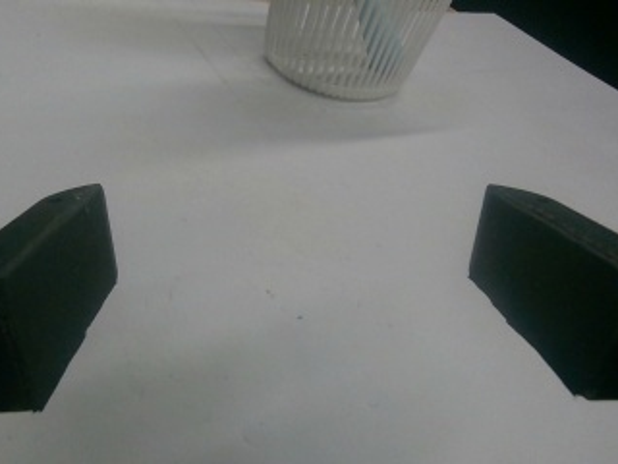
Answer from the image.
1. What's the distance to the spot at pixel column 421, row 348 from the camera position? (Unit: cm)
18.7 cm.
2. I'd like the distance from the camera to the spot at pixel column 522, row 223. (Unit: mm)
87 mm.
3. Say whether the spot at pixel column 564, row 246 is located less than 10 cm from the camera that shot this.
Yes.
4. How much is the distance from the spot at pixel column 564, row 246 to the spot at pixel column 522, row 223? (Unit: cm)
1.1 cm.
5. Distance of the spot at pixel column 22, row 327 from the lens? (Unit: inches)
2.4 in.
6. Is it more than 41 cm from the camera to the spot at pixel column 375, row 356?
No.
